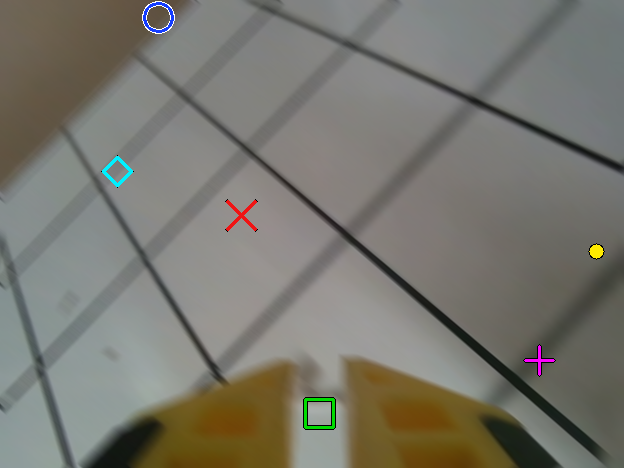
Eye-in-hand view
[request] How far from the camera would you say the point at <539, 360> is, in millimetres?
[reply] 150 mm
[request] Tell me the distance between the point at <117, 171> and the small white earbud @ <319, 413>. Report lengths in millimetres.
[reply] 247 mm
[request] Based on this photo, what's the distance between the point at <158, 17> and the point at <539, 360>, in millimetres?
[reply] 440 mm
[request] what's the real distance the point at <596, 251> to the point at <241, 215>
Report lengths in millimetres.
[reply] 181 mm
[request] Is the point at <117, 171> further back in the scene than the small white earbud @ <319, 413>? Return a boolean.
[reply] true
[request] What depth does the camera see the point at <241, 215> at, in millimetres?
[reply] 239 mm
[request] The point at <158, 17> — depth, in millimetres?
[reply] 391 mm
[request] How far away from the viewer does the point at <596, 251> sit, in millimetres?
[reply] 157 mm
